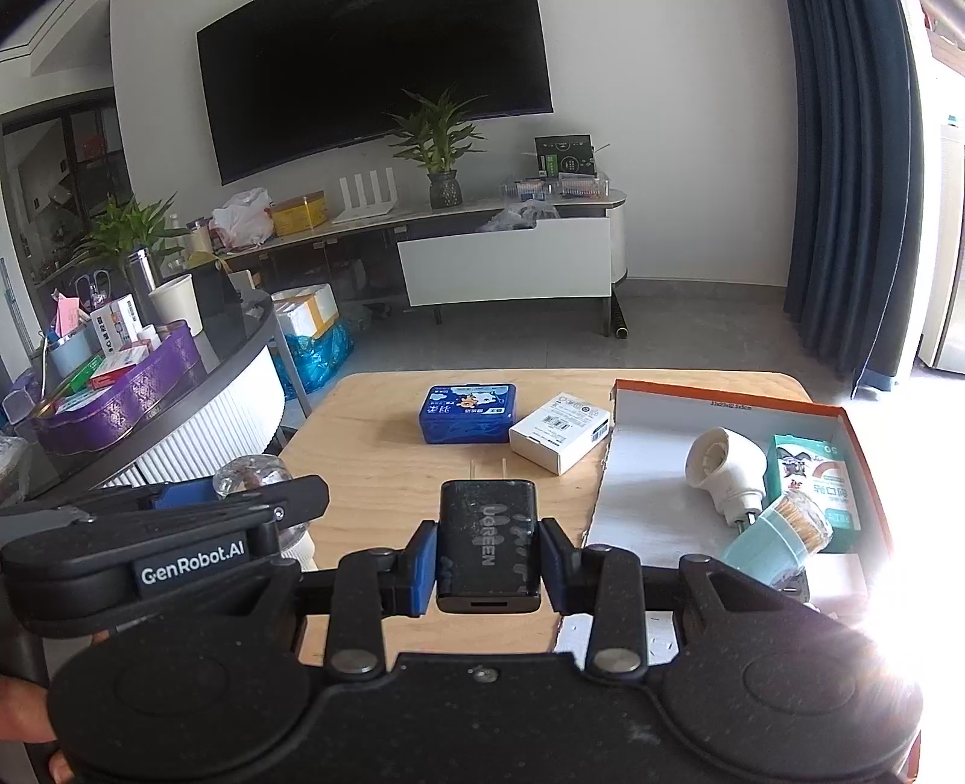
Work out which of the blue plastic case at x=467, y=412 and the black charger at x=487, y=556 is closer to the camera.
black charger
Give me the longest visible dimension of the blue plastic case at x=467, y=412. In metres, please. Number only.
0.088
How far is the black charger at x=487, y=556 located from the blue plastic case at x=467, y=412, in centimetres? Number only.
29.1
